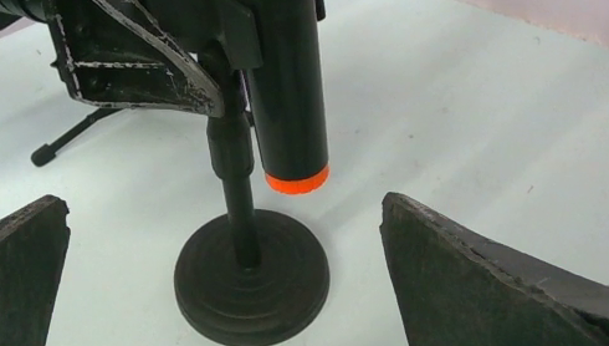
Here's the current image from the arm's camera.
Input: How far from the camera would you say the spot at pixel (218,217) is? Measure in meters. No need to be exact. Leave out the unit.
Output: 0.42
Input: From the camera's viewpoint, is the spot at pixel (339,19) closer in than the spot at pixel (158,196)? Answer yes or no.
Output: no
Input: Compare the spot at pixel (535,331) with the spot at pixel (404,4): which one is closer to the camera?
Output: spot at pixel (535,331)
Input: Is it the spot at pixel (484,79) or the spot at pixel (9,182) that's closer to the camera?
Output: spot at pixel (9,182)
Input: Please compute the straight-line distance between the spot at pixel (484,79) and the spot at pixel (339,19). Measure in meters. No need to be exact. Leave out the unit.
Output: 0.19
Input: How far off is the spot at pixel (158,196) from the spot at pixel (9,182)? Measure in meters. No need to be exact. Leave out the unit.
Output: 0.15
Input: Please determine how far apart the spot at pixel (535,331) and the spot at pixel (404,4) are. Measure in meters. No need to be exact. Leave out the unit.
Output: 0.65
